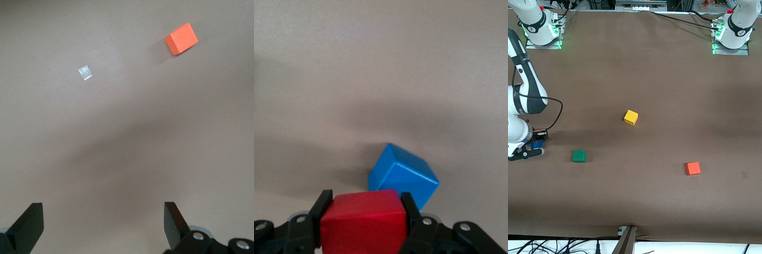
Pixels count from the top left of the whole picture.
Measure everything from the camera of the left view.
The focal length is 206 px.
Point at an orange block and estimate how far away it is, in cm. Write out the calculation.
Position in the image: (182, 38)
Edge pixels: (175, 29), (187, 49)
Apparent size = √((187 − 175)² + (49 − 29)²) = 23 px
Physical size ≈ 5.2 cm
Depth = focal length × physical size / apparent size = 206 × 5.2 / 23 = 46.6 cm
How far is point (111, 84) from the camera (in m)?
0.520
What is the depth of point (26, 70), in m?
0.498
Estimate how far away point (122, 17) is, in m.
0.486
